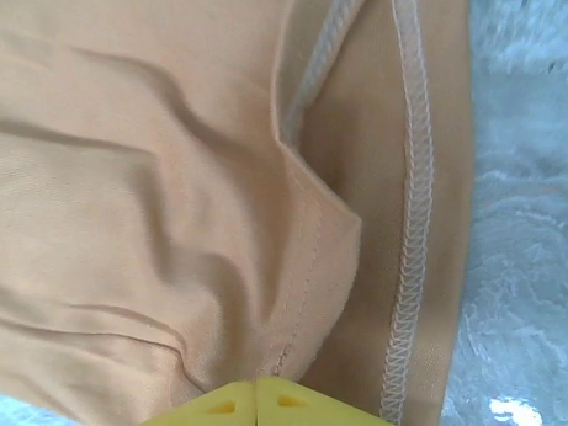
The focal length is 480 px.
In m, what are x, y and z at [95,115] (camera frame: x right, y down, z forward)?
(-0.059, -0.031, 0.147)

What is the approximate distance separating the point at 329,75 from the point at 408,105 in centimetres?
2.3

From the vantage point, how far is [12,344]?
16.0 cm

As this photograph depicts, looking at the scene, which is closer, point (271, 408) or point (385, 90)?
point (271, 408)

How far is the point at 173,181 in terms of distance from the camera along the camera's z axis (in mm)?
144

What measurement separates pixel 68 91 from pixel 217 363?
0.317 feet

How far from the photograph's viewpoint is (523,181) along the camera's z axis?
5.05 inches

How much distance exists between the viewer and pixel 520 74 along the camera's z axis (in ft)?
0.414

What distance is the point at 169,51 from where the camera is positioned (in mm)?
141

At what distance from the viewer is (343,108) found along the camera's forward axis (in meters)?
0.134

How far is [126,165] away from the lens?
146 mm

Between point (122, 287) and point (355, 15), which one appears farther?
point (122, 287)

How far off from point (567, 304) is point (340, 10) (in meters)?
0.097

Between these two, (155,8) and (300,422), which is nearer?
(300,422)

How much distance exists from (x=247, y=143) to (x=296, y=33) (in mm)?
33

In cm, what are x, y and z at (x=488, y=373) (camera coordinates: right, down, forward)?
(5.6, 4.4, 13.4)

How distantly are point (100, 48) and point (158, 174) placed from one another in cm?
4.3

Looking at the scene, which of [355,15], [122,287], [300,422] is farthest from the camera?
[122,287]

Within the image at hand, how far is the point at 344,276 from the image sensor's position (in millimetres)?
131

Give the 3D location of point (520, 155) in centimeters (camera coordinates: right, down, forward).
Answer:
(6.1, -1.5, 12.8)

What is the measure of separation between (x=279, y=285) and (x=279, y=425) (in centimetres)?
6.9

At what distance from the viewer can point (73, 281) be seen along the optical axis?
0.154 meters

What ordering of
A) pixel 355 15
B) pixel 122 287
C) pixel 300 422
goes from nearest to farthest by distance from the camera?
pixel 300 422 < pixel 355 15 < pixel 122 287
